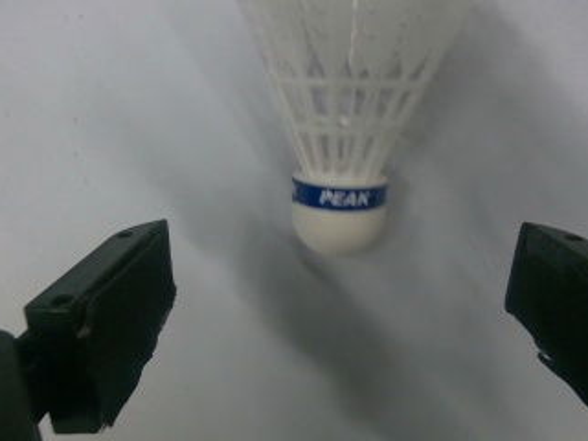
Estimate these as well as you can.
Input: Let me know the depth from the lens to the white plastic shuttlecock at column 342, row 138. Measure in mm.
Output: 88
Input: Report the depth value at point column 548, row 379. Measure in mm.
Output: 123
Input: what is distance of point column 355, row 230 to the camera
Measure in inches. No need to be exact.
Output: 4
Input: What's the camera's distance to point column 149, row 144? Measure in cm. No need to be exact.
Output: 12
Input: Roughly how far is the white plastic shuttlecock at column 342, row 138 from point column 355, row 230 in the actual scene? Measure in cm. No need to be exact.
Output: 2
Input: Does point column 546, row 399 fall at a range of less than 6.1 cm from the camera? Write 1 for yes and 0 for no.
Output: 0
